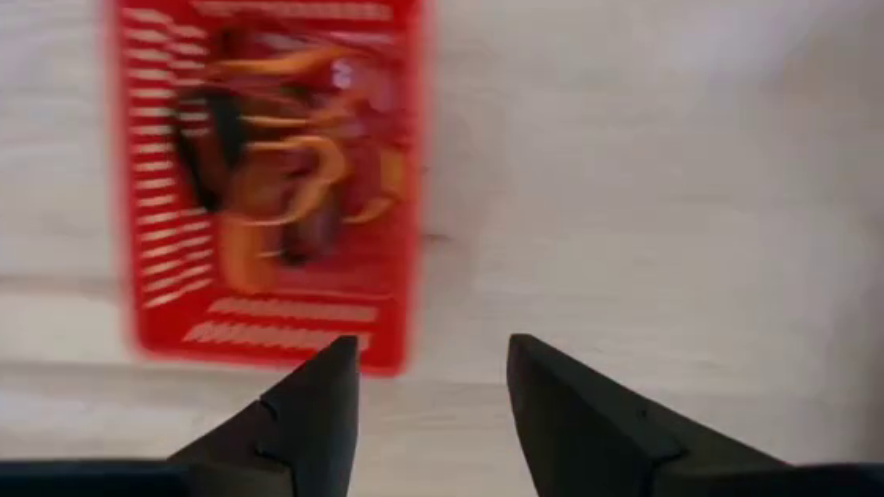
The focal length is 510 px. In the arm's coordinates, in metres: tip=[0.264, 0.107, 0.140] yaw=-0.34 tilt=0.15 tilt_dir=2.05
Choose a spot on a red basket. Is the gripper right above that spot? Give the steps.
Red basket: pixel (200, 321)
Going straight down, the gripper lands at: (438, 231)
Offset right in the image ~ -0.110 m
Offset up in the image ~ -0.040 m
Image right, in the arm's axes = (cos(yaw), sin(yaw)) = (cos(-0.34), sin(-0.34)) = (0.943, -0.333)
Image up, in the arm's axes = (-sin(yaw), cos(yaw)) = (0.333, 0.943)
Move = offset right * image right + offset up * image up = -0.110 * (0.943, -0.333) + (-0.040) * (0.333, 0.943) = (-0.117, -0.001) m
Goal = tip + move = (0.264, 0.107) + (-0.117, -0.001) = (0.147, 0.106) m
Length of the move = sqrt((-0.117)**2 + (-0.001)**2) = 0.117 m
Lined up (within 0.02 m)? 0.117 >= 0.02, so no
